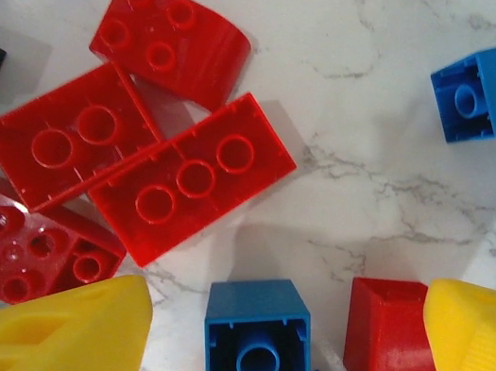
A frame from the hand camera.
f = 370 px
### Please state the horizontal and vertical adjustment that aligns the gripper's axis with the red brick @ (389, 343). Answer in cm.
Right: 3.5 cm, down: 3.9 cm.

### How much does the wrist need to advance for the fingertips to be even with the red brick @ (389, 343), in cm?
1.5 cm.

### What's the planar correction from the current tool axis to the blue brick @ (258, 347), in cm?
Left: 1.0 cm, down: 3.7 cm.

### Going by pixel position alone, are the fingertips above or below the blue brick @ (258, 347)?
Above.

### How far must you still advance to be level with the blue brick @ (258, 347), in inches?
0.4 in.

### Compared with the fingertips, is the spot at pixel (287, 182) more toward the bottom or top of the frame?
Top.

